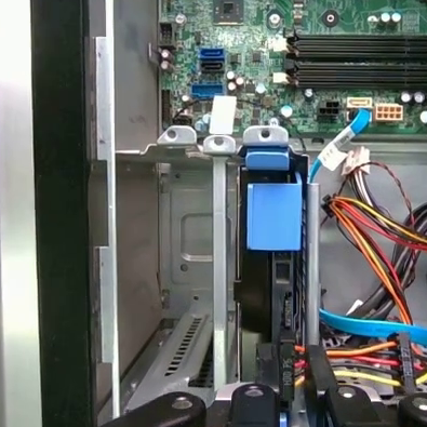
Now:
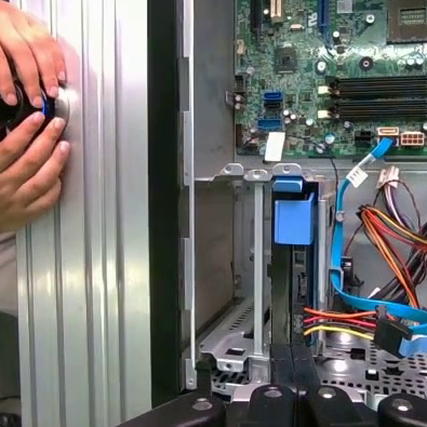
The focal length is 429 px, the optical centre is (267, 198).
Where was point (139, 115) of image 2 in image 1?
[22, 76]
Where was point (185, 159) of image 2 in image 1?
[99, 118]
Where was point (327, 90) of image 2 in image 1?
[285, 47]
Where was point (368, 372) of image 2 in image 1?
hidden
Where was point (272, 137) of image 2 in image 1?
[219, 103]
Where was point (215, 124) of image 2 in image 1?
[136, 85]
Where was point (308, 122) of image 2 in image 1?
[258, 89]
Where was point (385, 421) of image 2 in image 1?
on the gripper
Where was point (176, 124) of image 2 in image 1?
[84, 57]
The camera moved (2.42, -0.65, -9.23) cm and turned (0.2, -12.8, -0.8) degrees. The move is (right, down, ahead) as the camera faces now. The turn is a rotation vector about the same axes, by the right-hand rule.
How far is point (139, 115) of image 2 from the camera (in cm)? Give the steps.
Match in image 1: (22, 76)
Lens distortion: small
Corrected for the turn = (22, 76) rotated by (-0.2, 12.8, 0.8) degrees = (138, 86)
Disparity in y = 86 - 115 = -29 px
Pixels from centre = 86 - 198 = -112 px
Depth = (focal length × move down - pixels from centre × move ahead) / disparity = (429 × (-0.65) - (-112) × (-9.23)) / (-29) = (-278.85 - 1033.76) / (-29) = -1312.61 / (-29) = 45.3 cm
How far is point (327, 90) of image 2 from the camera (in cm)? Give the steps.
Match in image 1: (285, 47)
Lens distortion: small
Corrected for the turn = (285, 47) rotated by (-0.2, 12.8, 0.8) degrees = (386, 44)
Disparity in x = 386 - 327 = 59 px
Pixels from centre = 386 - 267 = 119 px
Depth = (focal length × move right - pixels from centre × move ahead) / disparity = (429 × 2.42 - 119 × (-9.23)) / 59 = (1038.18 - (-1098.37)) / 59 = 2136.55 / 59 = 36.2 cm
